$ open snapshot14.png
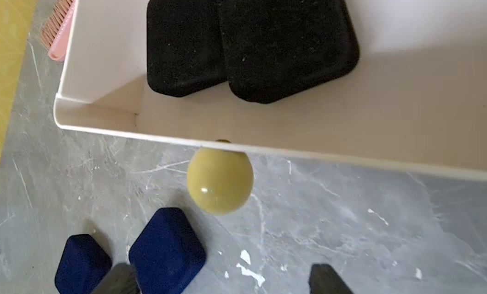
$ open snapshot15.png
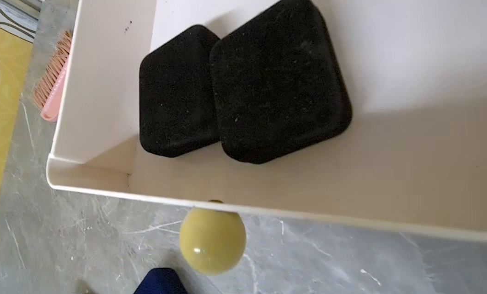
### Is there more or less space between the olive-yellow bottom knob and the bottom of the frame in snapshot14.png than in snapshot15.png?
More.

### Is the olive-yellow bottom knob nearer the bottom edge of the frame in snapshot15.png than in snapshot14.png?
Yes.

